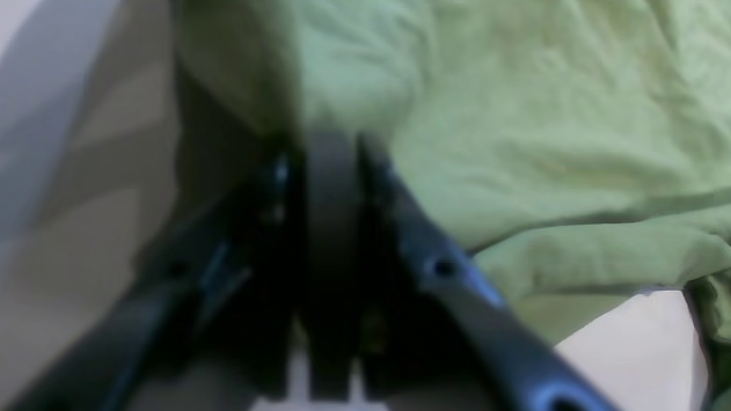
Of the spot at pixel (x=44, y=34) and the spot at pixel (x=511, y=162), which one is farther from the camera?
the spot at pixel (x=511, y=162)
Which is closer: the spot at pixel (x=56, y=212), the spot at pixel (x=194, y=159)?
the spot at pixel (x=56, y=212)
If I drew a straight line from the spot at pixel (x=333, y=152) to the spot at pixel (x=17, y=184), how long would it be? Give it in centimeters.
roughly 7.9cm
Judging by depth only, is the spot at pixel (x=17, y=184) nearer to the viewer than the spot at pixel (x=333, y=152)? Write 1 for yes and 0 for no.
0
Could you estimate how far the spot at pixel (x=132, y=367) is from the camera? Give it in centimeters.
roughly 6.6cm
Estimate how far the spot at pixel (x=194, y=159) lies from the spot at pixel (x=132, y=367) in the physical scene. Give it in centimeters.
roughly 11.0cm
